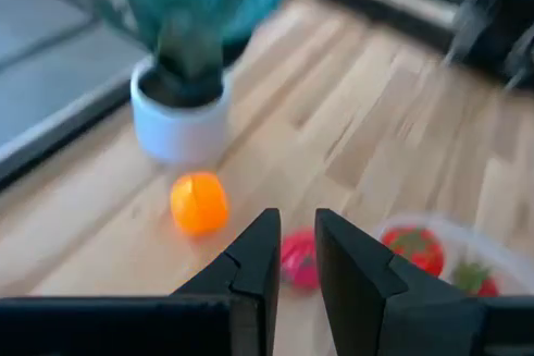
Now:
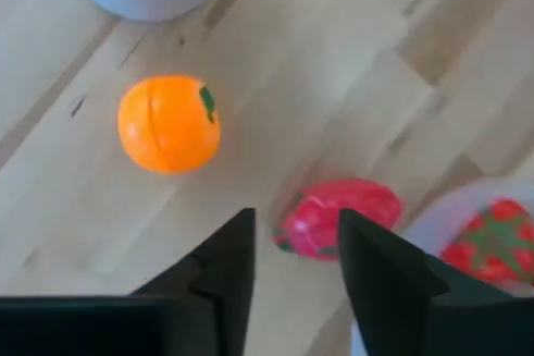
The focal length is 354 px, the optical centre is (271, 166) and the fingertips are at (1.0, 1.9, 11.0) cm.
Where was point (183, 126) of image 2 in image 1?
[212, 196]
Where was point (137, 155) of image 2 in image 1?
[182, 218]
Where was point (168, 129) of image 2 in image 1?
[203, 199]
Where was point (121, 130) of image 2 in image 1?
[173, 205]
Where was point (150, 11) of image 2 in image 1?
[185, 154]
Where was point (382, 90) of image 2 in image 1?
[322, 194]
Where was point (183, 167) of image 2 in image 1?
[210, 225]
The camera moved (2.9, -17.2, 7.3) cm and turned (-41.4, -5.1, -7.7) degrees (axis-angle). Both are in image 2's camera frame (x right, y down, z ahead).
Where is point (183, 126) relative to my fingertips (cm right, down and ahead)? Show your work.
In image 1: (212, 196)
Lens distortion: small
With the camera's turn undone = (212, 196) rotated by (41.4, 5.1, 7.7) degrees = (251, -103)
Parallax in y = -103 - 126 = -229 px
Pixels from centre = -103 - 166 = -269 px
Depth = (focal length · move down - pixels from centre · move ahead) / parallax = (354 · (-17.2) - (-269) · 7.3) / (-229) = (-6088.8 - (-1963.7)) / (-229) = -4125.1 / (-229) = 18.0 cm
Right of the camera = (x - centre x) · depth / focal length = (183 - 271) · 18.0 / 354 = -4.5 cm
Down from the camera = (y - centre y) · depth / focal length = (126 - 166) · 18.0 / 354 = -2.0 cm
Offset = (right, down, depth) - fingertips = (-4.5, -2.0, 18.0) - (1.0, 1.9, 11.0) = (-5.5, -3.9, 7.0) cm
Would closing now pinch that exact spot? no
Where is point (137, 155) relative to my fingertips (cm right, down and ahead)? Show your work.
In image 1: (182, 218)
Lens distortion: small
With the camera's turn undone = (182, 218) rotated by (41.4, 5.1, 7.7) degrees = (215, -76)
Parallax in y = -76 - 155 = -231 px
Pixels from centre = -76 - 166 = -242 px
Depth = (focal length · move down - pixels from centre · move ahead) / parallax = (354 · (-17.2) - (-242) · 7.3) / (-231) = (-6088.8 - (-1766.6)) / (-231) = -4322.2 / (-231) = 18.7 cm
Right of the camera = (x - centre x) · depth / focal length = (137 - 271) · 18.7 / 354 = -7.1 cm
Down from the camera = (y - centre y) · depth / focal length = (155 - 166) · 18.7 / 354 = -0.6 cm
Offset = (right, down, depth) - fingertips = (-7.1, -0.6, 18.7) - (1.0, 1.9, 11.0) = (-8.1, -2.5, 7.7) cm
Would closing now pinch that exact spot? no
